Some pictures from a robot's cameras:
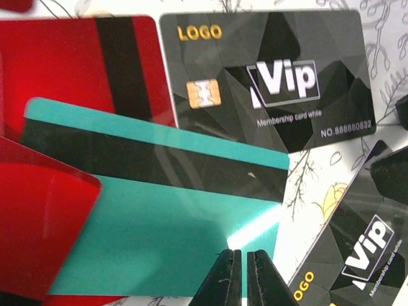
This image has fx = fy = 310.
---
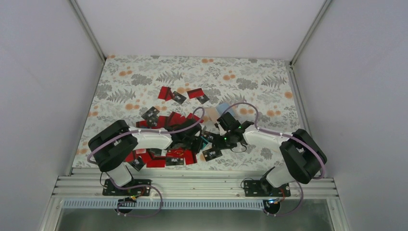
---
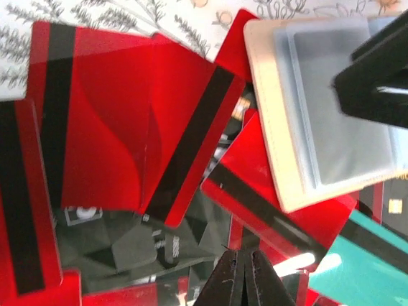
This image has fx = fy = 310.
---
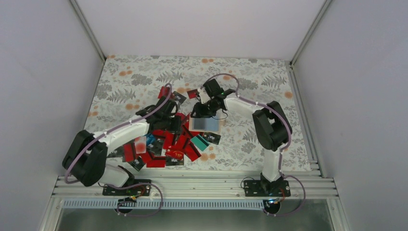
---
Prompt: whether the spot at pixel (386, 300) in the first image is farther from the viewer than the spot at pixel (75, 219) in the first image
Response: Yes.

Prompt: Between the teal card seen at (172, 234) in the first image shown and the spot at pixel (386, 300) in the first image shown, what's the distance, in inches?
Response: 4.1

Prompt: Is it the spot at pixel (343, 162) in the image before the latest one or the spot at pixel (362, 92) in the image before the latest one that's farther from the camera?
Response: spot at pixel (343, 162) in the image before the latest one

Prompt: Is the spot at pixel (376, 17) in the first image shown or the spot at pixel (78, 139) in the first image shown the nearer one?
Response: spot at pixel (78, 139) in the first image shown

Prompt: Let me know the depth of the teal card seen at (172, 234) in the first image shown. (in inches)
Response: 4.0

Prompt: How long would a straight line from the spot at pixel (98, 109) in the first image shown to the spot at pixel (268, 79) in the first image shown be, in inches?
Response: 2.3

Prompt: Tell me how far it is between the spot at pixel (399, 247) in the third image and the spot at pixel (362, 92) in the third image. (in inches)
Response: 5.5

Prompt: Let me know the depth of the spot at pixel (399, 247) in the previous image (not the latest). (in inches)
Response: 7.4

